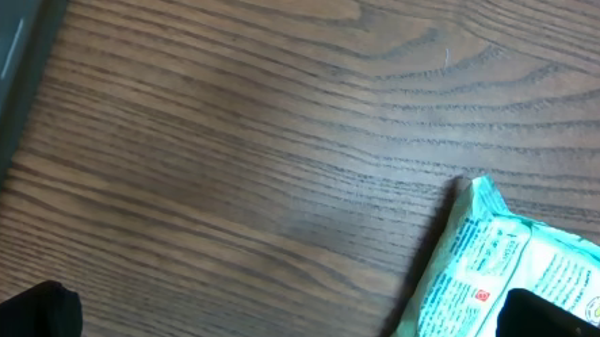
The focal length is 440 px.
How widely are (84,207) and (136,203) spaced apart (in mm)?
26

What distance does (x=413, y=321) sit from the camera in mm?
198

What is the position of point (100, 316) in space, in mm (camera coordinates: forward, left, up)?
(212, 97, -72)

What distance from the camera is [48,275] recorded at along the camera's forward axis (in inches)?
8.35

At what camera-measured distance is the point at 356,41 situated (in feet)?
0.71

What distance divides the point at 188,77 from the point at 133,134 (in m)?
0.04

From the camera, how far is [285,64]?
8.54 inches

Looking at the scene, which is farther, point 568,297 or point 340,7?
point 340,7

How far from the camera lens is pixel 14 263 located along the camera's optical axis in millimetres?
212

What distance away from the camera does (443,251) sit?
19.6 centimetres

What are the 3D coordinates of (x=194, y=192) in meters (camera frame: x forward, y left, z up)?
(0.214, 0.052, -0.012)

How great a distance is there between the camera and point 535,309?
8.6 cm

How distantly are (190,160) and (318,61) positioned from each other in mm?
80

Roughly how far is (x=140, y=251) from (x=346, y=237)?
10.0 centimetres

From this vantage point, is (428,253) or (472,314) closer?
(472,314)

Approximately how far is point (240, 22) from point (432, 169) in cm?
12.0

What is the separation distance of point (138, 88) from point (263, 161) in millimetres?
72

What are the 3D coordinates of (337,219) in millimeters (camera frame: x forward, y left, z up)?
(215, -18, -25)

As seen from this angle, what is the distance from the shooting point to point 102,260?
213mm

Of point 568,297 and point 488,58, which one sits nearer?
point 568,297

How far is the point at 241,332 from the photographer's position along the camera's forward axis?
0.699 feet
